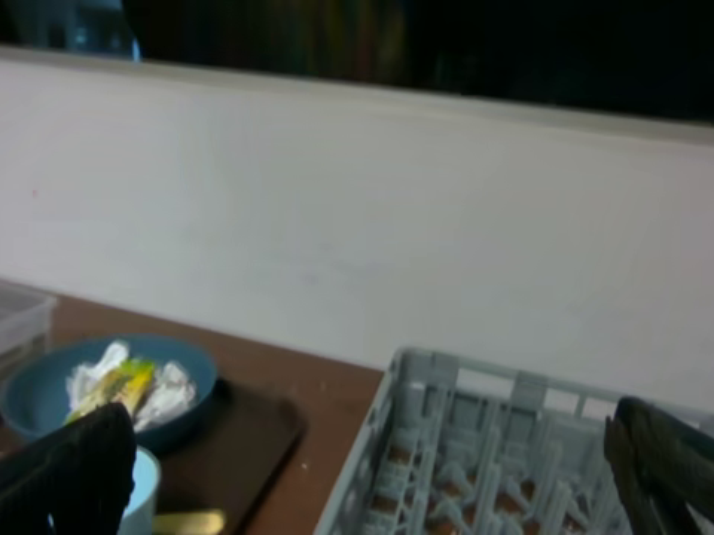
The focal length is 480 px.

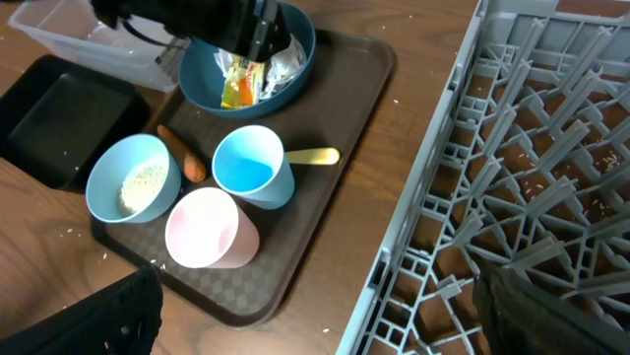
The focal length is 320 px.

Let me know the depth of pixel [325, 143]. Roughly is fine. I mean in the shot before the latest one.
The camera is 63 centimetres from pixel [325, 143].
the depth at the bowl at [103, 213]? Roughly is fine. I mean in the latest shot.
It's roughly 40 centimetres from the lens.
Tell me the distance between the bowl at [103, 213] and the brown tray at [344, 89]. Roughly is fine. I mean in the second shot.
About 35 centimetres, straight-line.
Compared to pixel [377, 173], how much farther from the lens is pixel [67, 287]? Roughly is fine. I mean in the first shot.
It's 18 centimetres farther away.
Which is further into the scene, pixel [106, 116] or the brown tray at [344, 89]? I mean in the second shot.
The more distant is pixel [106, 116].
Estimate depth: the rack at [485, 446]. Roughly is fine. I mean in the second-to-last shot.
The depth is 51 centimetres.
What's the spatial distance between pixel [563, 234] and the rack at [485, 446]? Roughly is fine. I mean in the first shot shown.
My estimate is 27 centimetres.
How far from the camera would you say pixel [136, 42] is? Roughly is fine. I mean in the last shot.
Maybe 55 centimetres.
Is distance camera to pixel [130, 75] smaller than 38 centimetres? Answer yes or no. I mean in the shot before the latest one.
No
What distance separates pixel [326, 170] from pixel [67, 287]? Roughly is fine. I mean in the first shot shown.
Around 50 centimetres, point to point.
